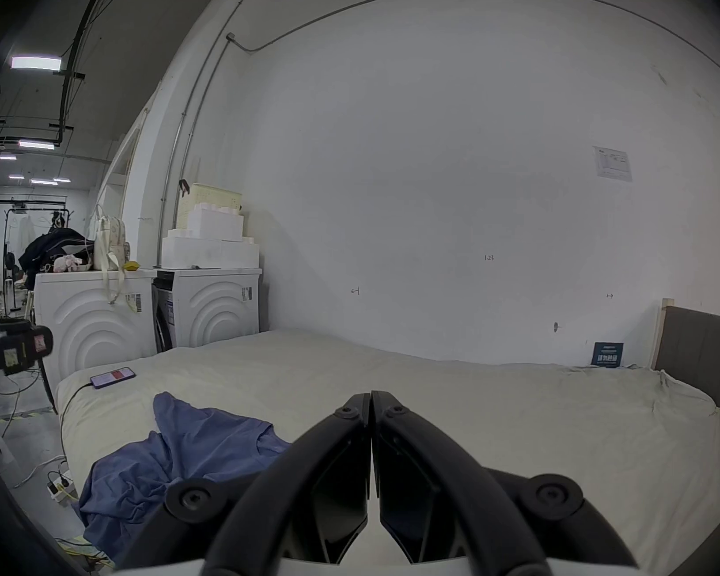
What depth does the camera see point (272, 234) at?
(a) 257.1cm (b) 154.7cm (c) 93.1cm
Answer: (b) 154.7cm
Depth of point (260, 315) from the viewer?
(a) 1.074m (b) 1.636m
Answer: (b) 1.636m
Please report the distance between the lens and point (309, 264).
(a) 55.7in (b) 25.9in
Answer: (a) 55.7in
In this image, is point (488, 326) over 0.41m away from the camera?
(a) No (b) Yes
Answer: (b) Yes
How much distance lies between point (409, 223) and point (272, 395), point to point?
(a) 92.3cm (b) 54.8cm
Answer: (a) 92.3cm
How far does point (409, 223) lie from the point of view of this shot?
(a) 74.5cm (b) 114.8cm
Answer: (b) 114.8cm
